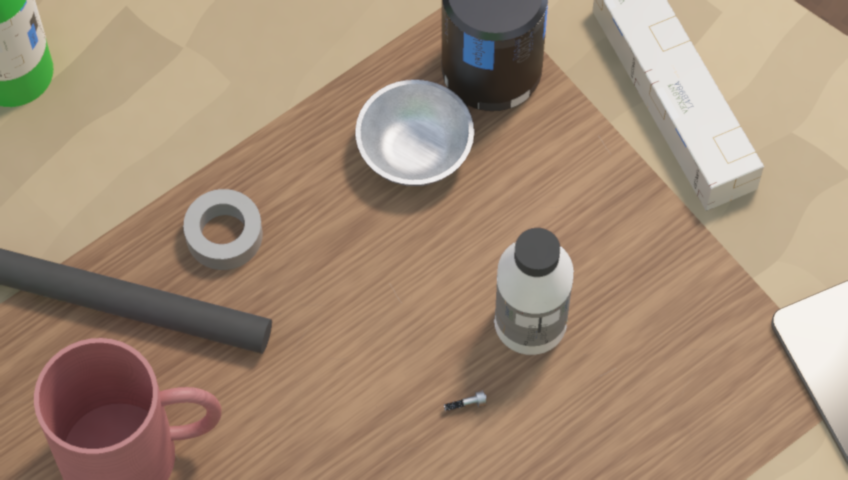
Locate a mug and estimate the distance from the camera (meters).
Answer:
(109, 410), 1.616 meters

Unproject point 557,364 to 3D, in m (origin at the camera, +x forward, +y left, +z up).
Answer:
(1.634, -0.092, -0.086)

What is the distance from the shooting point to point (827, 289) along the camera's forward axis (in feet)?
5.410

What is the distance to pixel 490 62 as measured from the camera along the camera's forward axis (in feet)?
5.409

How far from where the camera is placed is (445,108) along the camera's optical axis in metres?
1.701

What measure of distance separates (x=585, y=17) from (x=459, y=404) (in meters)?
0.324

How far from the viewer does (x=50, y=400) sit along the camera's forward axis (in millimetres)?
1541

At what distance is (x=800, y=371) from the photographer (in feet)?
5.323

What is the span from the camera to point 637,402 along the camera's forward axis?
162.2cm

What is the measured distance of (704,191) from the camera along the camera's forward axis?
166.8 centimetres

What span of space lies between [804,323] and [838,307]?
27 mm

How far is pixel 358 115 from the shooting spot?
1.717 m

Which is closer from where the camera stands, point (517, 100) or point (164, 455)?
point (164, 455)

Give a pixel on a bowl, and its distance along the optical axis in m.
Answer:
(414, 132), 1.706 m

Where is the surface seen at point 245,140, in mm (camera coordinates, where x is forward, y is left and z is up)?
(1709, 129, 72)

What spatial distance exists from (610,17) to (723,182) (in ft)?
0.511

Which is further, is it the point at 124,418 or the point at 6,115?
the point at 6,115

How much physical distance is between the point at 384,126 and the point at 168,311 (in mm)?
212
